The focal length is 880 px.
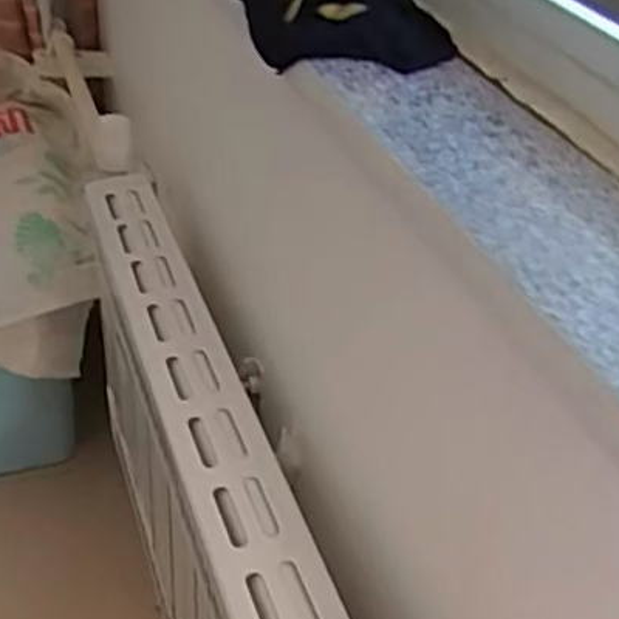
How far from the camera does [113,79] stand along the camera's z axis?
3.734ft

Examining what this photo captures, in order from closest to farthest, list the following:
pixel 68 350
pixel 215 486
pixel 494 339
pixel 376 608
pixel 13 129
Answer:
1. pixel 494 339
2. pixel 215 486
3. pixel 376 608
4. pixel 68 350
5. pixel 13 129

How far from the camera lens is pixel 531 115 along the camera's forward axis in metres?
0.460

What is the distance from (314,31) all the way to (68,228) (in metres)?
0.529

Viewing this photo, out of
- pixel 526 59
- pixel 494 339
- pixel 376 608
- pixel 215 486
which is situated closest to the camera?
pixel 494 339

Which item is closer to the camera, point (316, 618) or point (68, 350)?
point (316, 618)

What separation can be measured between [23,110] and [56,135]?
62 millimetres

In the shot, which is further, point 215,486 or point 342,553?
point 342,553

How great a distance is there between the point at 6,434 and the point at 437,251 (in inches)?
31.67

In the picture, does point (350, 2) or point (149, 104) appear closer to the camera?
point (350, 2)

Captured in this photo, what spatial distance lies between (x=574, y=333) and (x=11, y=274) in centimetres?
72.0

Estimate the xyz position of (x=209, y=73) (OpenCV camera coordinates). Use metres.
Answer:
(-0.082, -0.194, 0.730)

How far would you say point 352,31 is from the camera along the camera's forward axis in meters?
0.519

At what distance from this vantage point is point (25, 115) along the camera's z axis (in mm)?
1135

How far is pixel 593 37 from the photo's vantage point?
1.405 ft

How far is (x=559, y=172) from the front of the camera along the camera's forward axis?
41.0 cm

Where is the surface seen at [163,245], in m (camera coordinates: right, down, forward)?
(-0.123, -0.054, 0.747)

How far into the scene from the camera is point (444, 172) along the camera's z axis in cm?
40.6

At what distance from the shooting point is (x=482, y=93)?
0.472m

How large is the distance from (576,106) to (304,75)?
5.94 inches

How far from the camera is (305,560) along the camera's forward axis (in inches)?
19.52

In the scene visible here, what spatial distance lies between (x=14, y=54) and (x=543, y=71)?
86.9 cm

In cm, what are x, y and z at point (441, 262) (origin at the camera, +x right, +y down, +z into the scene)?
(6.5, -2.3, 42.9)
